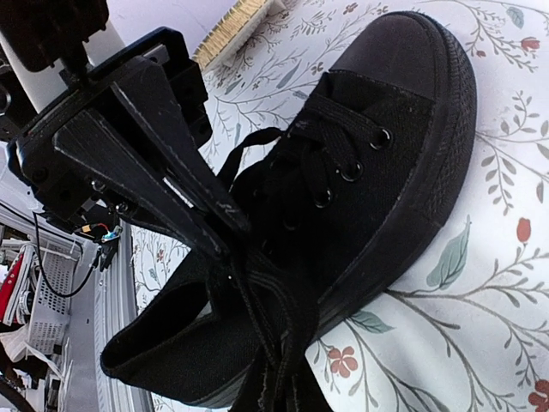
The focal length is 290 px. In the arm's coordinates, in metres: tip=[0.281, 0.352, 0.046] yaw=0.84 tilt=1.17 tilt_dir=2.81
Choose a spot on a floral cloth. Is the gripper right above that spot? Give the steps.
Floral cloth: at (455, 339)
Spot straight below the gripper: (340, 355)
Gap right in the picture ≈ 0.052 m
Gap up in the picture ≈ -0.002 m
Picture right, in the arm's axes = (cos(yaw), sin(yaw)) = (cos(0.84), sin(0.84)) = (0.667, 0.745)
Picture up, in the arm's axes = (-sin(yaw), cos(yaw)) = (-0.745, 0.667)
Move = gap right · picture right + gap up · picture up = 0.052 · (0.667, 0.745) + (-0.002) · (-0.745, 0.667) = (0.036, 0.037) m
New position = tip + move = (0.281, 0.352) + (0.036, 0.037) = (0.317, 0.389) m
Distance to move = √(0.036² + 0.037²) = 0.052 m
Lined up (within 0.02 m)? 0.052 ≥ 0.02, so no
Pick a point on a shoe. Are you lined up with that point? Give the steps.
Shoe: at (355, 189)
Spot straight below the gripper: (340, 355)
Gap right in the picture ≈ 0.036 m
Gap up in the picture ≈ 0.055 m
Picture right, in the arm's axes = (cos(yaw), sin(yaw)) = (cos(0.84), sin(0.84)) = (0.667, 0.745)
Picture up, in the arm's axes = (-sin(yaw), cos(yaw)) = (-0.745, 0.667)
Move = gap right · picture right + gap up · picture up = 0.036 · (0.667, 0.745) + 0.055 · (-0.745, 0.667) = (-0.017, 0.064) m
New position = tip + move = (0.281, 0.352) + (-0.017, 0.064) = (0.264, 0.416) m
Distance to move = √((-0.017)² + 0.064²) = 0.066 m
Lined up (within 0.02 m)? 0.066 ≥ 0.02, so no
